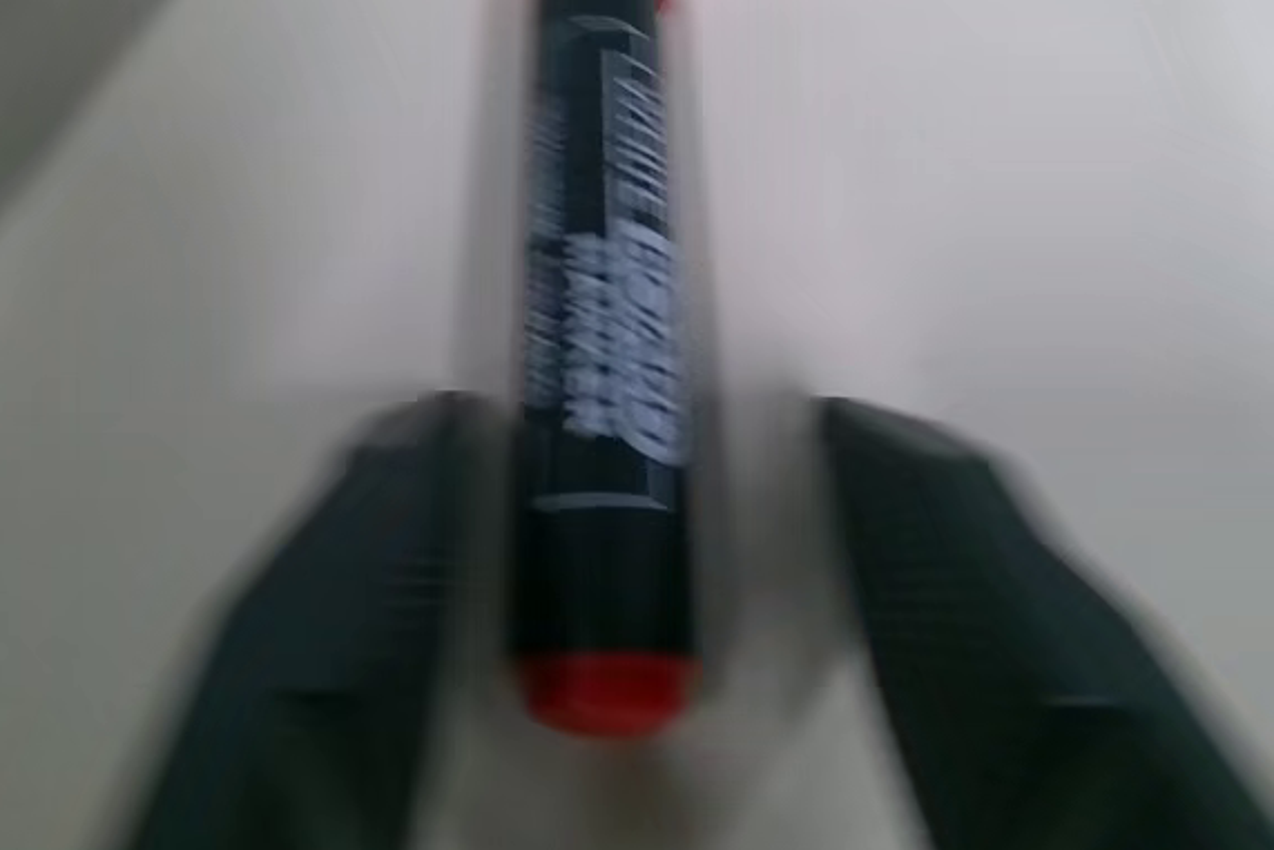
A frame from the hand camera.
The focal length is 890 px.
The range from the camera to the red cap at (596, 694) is 8.0 cm.
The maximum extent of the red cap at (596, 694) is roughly 1.5 cm.
